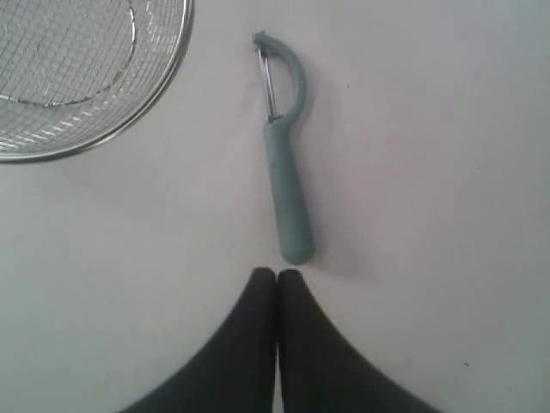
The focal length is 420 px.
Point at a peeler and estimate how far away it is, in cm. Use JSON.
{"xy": [296, 243], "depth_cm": 27.7}
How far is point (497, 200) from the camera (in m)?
0.301
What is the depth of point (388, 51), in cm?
30.1
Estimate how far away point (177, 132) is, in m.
0.295
